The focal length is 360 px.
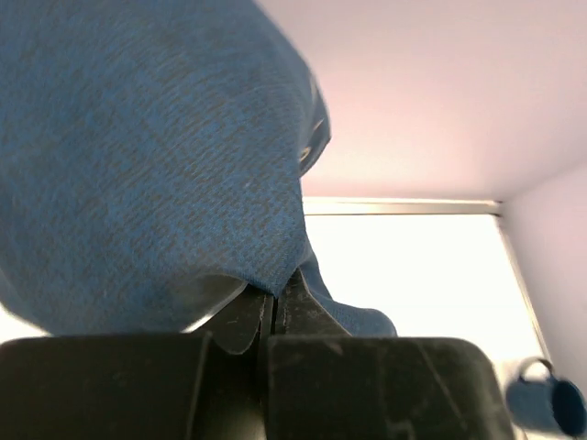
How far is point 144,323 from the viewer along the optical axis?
0.427 ft

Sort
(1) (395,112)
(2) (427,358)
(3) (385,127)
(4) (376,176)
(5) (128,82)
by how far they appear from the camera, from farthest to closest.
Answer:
1. (4) (376,176)
2. (3) (385,127)
3. (1) (395,112)
4. (5) (128,82)
5. (2) (427,358)

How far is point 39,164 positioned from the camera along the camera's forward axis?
0.12m

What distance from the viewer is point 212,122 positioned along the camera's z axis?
4.61 inches

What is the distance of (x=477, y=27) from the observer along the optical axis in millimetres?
304

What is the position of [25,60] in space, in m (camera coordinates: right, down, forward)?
(-0.085, -0.052, 0.112)

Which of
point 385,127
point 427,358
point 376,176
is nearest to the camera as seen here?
point 427,358

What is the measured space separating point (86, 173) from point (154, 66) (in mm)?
42

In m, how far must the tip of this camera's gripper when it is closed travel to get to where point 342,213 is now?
0.48

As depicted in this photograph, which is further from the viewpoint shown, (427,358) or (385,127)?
(385,127)

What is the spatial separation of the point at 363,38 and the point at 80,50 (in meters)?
0.24

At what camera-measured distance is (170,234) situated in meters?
0.12

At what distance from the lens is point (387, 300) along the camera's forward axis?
1.949 feet

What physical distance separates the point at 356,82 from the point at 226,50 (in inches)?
9.95

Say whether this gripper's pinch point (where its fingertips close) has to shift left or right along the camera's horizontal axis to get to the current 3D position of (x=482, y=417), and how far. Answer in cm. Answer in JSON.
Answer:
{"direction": "right", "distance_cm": 2.1}

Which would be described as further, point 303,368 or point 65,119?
point 65,119

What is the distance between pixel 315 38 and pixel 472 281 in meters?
0.58

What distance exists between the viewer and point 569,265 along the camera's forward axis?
70.6cm

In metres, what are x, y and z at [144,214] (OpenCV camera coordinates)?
(-0.050, -0.003, 0.117)

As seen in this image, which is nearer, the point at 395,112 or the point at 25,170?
the point at 25,170

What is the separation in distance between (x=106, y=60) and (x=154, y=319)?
3.54 inches

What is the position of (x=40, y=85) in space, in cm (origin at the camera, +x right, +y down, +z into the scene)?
(-8.2, -4.5, 11.4)

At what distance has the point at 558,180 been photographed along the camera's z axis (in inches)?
28.49

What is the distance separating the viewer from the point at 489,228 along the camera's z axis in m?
0.76

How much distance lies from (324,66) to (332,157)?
0.584 feet

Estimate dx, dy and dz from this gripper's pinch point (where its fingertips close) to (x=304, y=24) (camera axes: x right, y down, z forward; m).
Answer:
(0.012, -0.172, 0.126)

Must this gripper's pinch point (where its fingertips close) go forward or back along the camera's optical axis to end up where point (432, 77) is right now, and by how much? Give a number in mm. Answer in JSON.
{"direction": "forward", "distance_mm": 210}
